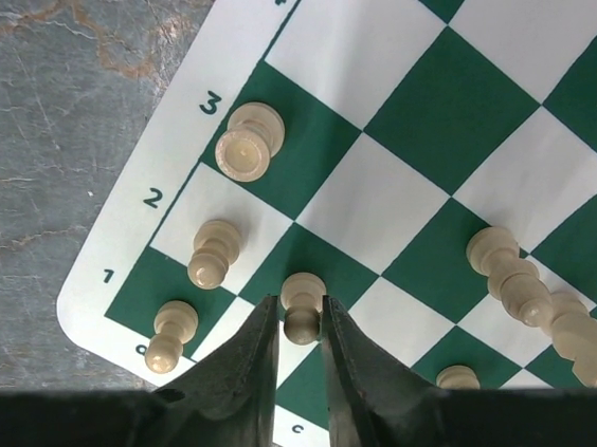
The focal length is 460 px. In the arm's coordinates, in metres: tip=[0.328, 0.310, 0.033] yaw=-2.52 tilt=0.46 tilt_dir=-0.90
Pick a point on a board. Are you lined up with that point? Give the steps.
Board: pixel (462, 129)
Spot straight below the gripper: (299, 308)
Offset right in the picture ≈ 0.050 m
Offset up in the picture ≈ 0.055 m
Picture right, in the arm's axes = (cos(yaw), sin(yaw)) = (cos(-2.52), sin(-2.52)) = (-0.813, -0.582)
Picture up, in the arm's axes = (-sin(yaw), cos(yaw)) = (0.582, -0.813)
Move = offset right * picture right + offset up * picture up = 0.050 * (-0.813, -0.582) + 0.055 * (0.582, -0.813) = (-0.009, -0.074) m
Goal = tip + move = (0.328, 0.310) + (-0.009, -0.074) = (0.319, 0.236) m
Distance to move = sqrt((-0.009)^2 + (-0.074)^2) = 0.075 m
Lined up (within 0.02 m)? 0.075 >= 0.02, so no
